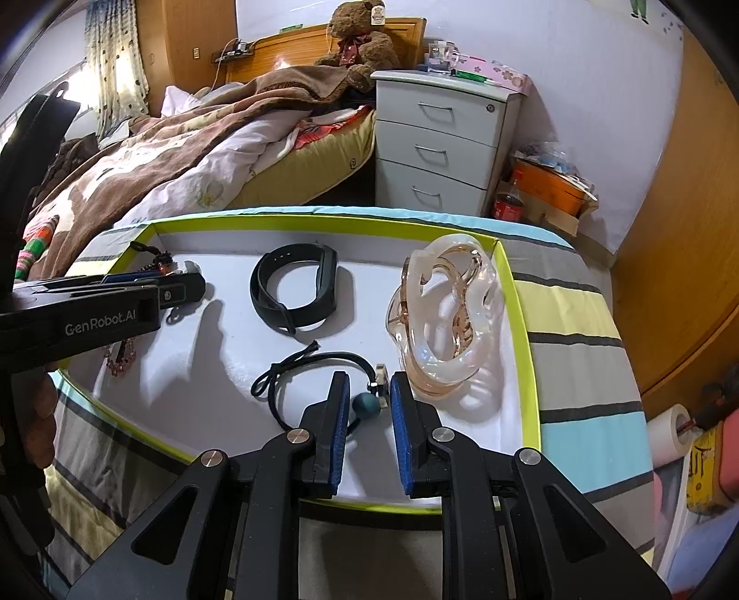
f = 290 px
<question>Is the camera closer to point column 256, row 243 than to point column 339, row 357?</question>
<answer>no</answer>
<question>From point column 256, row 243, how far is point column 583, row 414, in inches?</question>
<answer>The distance is about 9.4 inches.</answer>
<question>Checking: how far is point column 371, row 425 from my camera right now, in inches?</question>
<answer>4.8 inches.</answer>
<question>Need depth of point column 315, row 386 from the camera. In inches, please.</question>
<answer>It's about 5.2 inches away.</answer>
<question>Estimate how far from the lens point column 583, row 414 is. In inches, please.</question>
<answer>Close to 4.7 inches.</answer>
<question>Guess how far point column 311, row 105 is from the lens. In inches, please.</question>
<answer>It's roughly 26.5 inches from the lens.</answer>
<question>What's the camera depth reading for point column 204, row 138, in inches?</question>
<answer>Around 23.2 inches.</answer>
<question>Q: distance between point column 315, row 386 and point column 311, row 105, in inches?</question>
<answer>roughly 33.6 inches</answer>
